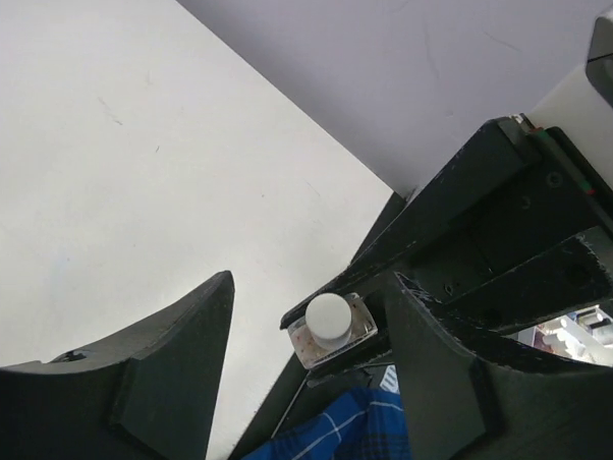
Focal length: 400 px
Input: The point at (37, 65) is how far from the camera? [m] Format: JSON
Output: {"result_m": 0.57}
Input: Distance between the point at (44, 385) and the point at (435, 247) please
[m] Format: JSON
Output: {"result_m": 0.15}
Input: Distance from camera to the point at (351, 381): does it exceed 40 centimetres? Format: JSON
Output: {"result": true}
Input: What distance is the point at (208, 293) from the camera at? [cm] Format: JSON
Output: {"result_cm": 12}
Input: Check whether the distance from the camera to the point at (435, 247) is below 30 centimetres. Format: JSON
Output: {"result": true}
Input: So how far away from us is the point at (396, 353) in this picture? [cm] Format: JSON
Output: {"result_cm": 13}
